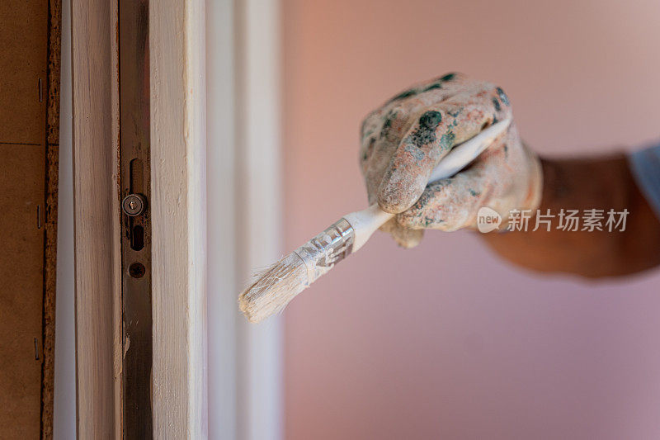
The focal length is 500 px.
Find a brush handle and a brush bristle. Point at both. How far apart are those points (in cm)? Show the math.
Brush handle: at (439, 172), depth ≈ 27.7 cm
Brush bristle: at (274, 288), depth ≈ 25.7 cm
Difference across the image ≈ 10.9 cm
Depth difference = 27.7 - 25.7 = 2.0 cm
Distance = √(difference across the image² + depth difference²) = √(10.9² + 2.0²) = 11.1 cm
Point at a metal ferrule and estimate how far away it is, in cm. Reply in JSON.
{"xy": [327, 249], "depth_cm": 26.6}
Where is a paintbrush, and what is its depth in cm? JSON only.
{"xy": [342, 238], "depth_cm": 26.8}
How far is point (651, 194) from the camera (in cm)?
29.8
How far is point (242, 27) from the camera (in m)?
0.297
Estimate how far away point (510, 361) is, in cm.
31.1
